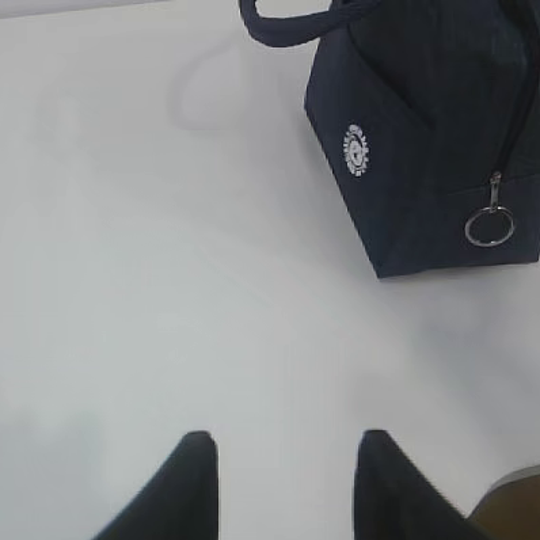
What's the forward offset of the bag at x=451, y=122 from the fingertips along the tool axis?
25.4 cm forward.
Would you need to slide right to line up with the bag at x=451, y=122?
yes
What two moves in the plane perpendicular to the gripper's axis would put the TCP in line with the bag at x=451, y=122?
8.6 cm right; 3.9 cm up.
